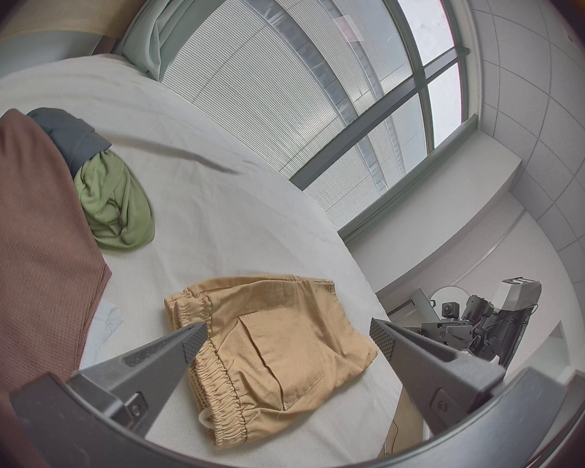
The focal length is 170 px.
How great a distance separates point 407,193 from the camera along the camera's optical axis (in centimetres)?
192.4

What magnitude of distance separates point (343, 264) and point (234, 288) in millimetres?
791

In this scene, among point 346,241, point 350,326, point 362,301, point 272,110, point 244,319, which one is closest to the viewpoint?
point 244,319

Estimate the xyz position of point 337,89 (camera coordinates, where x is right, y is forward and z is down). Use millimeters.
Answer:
(348, 1066, -1083)

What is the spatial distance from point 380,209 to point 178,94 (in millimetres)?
2212

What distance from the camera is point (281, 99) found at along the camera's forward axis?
97.2cm

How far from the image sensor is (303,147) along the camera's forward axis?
1319 mm

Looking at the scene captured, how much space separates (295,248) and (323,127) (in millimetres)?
1170

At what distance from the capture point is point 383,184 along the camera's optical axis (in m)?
1.91

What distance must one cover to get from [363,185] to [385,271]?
3.344ft

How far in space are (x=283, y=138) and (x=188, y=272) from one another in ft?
4.09

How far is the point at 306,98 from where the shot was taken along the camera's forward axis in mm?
1029

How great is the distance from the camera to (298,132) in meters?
1.21

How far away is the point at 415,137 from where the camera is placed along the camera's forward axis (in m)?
1.60

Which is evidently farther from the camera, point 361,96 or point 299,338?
point 361,96

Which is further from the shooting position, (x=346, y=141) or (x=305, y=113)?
(x=346, y=141)

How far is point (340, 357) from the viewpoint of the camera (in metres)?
0.28

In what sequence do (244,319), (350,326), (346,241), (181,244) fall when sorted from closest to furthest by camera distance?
(244,319) → (181,244) → (350,326) → (346,241)

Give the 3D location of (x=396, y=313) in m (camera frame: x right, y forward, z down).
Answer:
(1.443, 2.072, 1.081)

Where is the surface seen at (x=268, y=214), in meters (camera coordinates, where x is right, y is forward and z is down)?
(-0.076, 0.546, -0.064)

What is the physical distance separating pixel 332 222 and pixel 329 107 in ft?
4.09

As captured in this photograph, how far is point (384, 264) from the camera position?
191.9 centimetres

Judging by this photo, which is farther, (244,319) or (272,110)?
(272,110)
